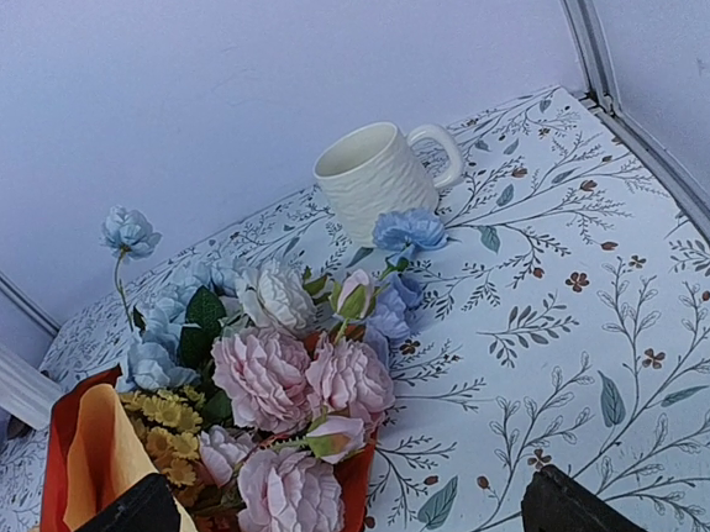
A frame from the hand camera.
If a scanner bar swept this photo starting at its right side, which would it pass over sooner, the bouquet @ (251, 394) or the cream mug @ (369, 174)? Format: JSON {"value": "the cream mug"}
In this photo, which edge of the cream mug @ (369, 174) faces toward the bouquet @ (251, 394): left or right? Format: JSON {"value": "left"}
